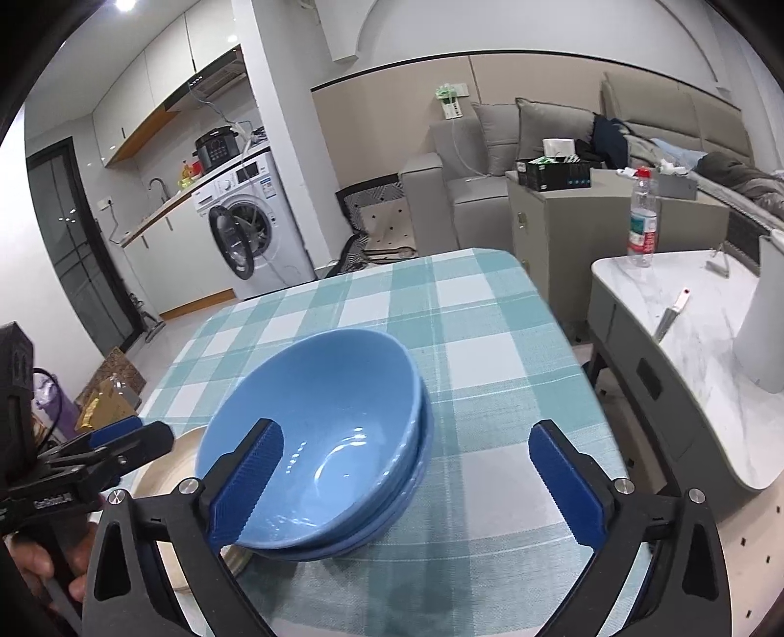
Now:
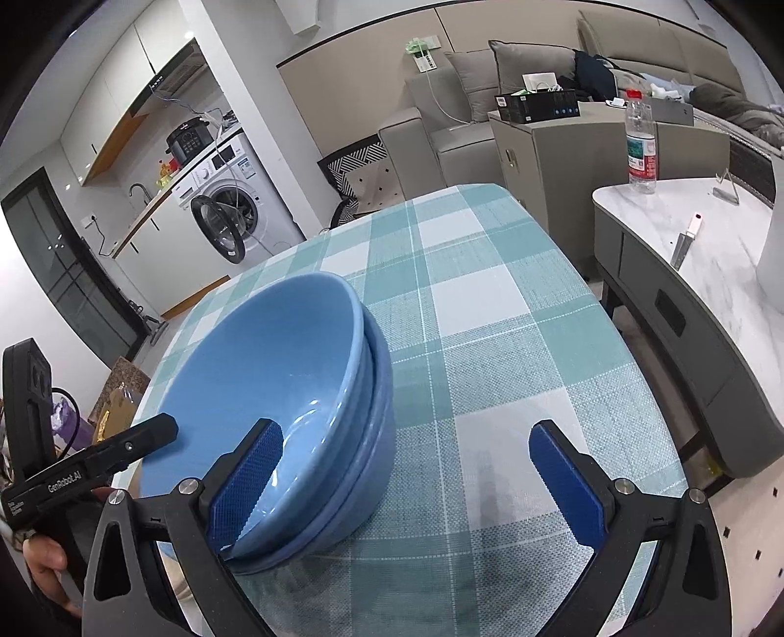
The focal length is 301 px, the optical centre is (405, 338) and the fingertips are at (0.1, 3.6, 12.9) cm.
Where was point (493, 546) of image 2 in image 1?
[490, 555]
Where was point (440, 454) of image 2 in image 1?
[447, 482]
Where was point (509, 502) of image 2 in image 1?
[503, 521]
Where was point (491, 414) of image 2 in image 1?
[490, 454]
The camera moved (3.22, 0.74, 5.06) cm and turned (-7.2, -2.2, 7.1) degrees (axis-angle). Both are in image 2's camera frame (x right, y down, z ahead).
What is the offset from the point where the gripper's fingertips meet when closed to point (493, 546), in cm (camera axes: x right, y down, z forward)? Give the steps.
In image 1: (490, 555)
Lens distortion: too large to triangulate
Estimated depth ≈ 12.9 cm
Right of the camera ≈ 4.7 cm
Down from the camera ≈ 11.2 cm
Offset = (right, down, depth) − fingertips = (4.7, 11.2, 12.9) − (0.1, 3.6, 12.9) = (4.6, 7.6, 0.0) cm
If I closed now, would that point be between the fingertips? no
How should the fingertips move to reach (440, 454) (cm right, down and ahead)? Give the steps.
In image 1: (447, 482)
Lens distortion: too large to triangulate
Estimated depth ≈ 17.9 cm
Right of the camera ≈ 2.2 cm
Down from the camera ≈ 7.3 cm
Offset = (right, down, depth) − fingertips = (2.2, 7.3, 17.9) − (0.1, 3.6, 12.9) = (2.1, 3.7, 5.0) cm
If I closed now, would that point be between the fingertips? no
